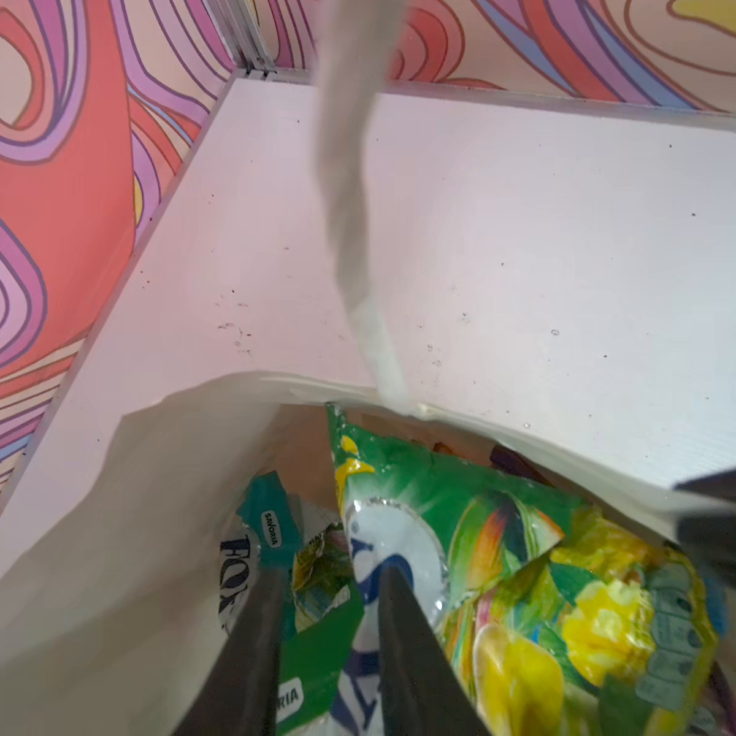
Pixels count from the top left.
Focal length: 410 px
Operator: Does the green packet near <497, 519> lie closer than 8 cm to the tips of the claw? True or false?
Robot: true
